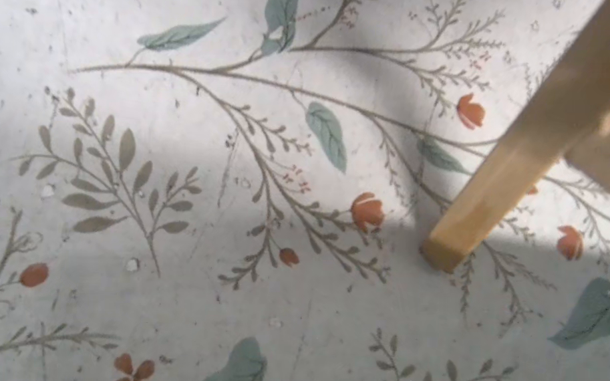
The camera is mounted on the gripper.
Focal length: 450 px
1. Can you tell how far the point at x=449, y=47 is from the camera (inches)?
7.2 inches
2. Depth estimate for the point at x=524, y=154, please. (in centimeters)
11.7 centimeters
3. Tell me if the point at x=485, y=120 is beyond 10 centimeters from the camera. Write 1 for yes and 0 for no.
1
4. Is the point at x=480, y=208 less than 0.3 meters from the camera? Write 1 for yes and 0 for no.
1
